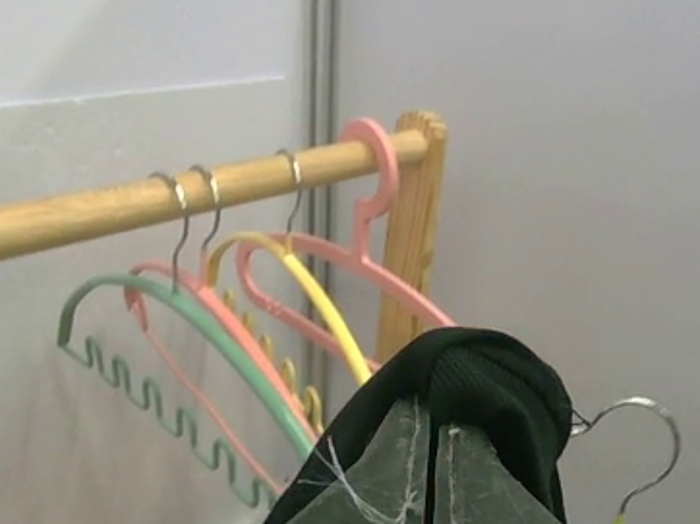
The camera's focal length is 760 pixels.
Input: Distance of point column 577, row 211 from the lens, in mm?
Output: 770 mm
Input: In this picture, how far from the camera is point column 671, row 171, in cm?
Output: 70 cm
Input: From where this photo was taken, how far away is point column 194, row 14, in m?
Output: 0.77 m
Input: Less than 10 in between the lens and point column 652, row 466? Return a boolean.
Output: False
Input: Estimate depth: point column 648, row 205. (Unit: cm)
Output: 72 cm
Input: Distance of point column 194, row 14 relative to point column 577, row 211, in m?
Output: 0.42 m
